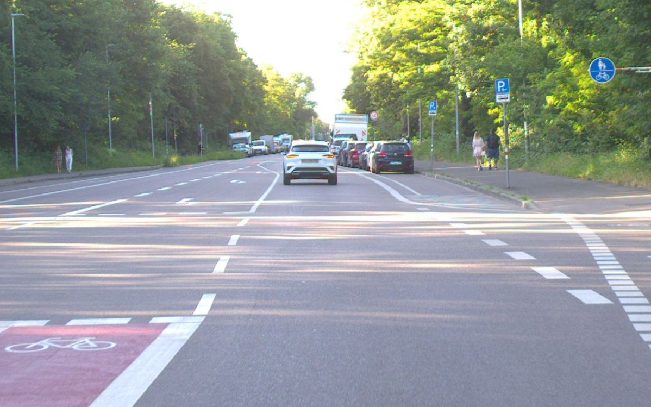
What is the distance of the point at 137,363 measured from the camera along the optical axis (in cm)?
1231

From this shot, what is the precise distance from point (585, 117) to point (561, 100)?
3097 millimetres

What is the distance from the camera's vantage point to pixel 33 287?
18864mm

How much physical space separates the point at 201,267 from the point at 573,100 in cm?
5248

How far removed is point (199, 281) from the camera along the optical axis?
19243mm

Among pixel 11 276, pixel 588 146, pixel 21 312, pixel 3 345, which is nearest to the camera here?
pixel 3 345

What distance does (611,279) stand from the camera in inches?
745

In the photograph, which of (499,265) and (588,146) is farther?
(588,146)

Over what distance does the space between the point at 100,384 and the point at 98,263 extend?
11.2 m

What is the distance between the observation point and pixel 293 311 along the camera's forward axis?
52.0 feet

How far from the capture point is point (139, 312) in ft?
52.0

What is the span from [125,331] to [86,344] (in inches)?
41.0

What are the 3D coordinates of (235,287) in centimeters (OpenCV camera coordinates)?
(-89, 82, 1834)

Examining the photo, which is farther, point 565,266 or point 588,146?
point 588,146

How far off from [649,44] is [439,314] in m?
35.5

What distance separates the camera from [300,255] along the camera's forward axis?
2300cm

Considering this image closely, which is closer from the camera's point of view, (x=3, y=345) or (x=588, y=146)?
(x=3, y=345)

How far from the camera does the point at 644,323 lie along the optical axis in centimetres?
1465

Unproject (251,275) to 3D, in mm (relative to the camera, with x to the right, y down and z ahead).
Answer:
(-791, 760, 19901)

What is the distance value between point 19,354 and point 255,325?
2312 mm

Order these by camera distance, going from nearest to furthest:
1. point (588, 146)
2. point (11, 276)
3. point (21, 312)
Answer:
point (21, 312)
point (11, 276)
point (588, 146)

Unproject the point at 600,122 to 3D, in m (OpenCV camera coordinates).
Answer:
(9.60, -2.82, 64.84)

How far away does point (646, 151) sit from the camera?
58476 mm
